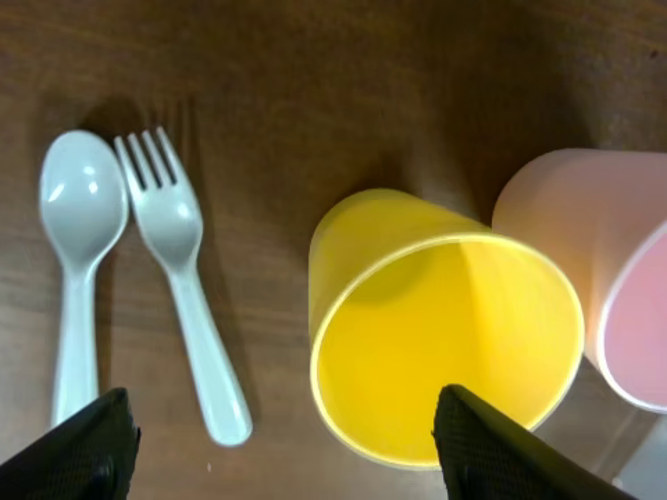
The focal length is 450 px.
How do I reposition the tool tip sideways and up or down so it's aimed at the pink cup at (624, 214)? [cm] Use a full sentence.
Getting the TCP in line with the pink cup at (624, 214) takes 9.3cm right and 2.7cm up.
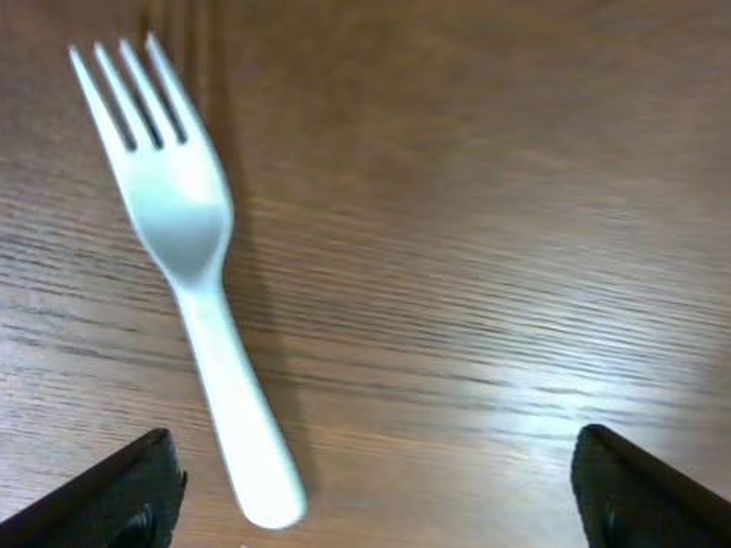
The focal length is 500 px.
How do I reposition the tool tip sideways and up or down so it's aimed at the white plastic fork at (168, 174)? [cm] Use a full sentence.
Getting the TCP in line with the white plastic fork takes 5.1cm left and 4.2cm up.
